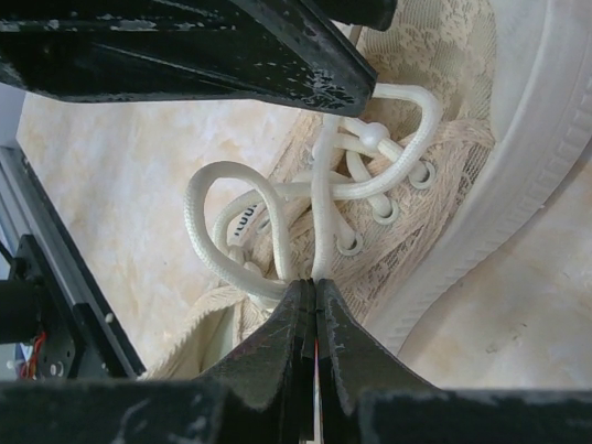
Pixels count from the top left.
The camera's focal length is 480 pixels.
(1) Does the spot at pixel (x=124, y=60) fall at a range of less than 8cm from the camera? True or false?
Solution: false
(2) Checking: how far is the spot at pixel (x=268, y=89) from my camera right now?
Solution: 11.9cm
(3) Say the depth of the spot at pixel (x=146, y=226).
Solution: 37.2cm
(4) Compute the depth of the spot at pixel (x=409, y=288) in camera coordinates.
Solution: 15.7cm
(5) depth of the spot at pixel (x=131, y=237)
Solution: 38.9cm
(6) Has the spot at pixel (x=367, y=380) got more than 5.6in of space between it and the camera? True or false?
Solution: false
